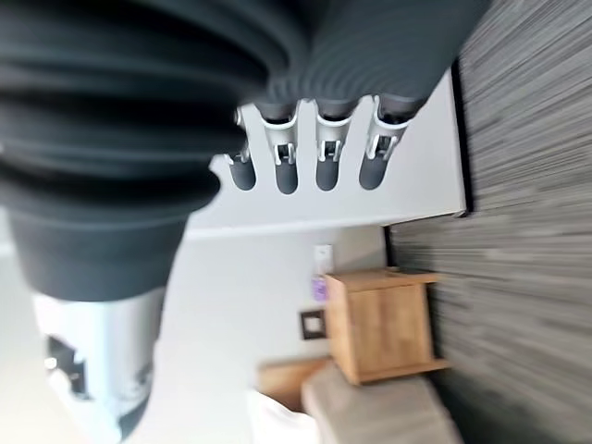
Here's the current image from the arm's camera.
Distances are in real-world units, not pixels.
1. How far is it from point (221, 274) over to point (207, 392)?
about 48.1 centimetres
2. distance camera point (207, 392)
about 119.6 centimetres
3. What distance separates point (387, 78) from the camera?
about 8.4 centimetres
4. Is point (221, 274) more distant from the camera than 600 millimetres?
yes
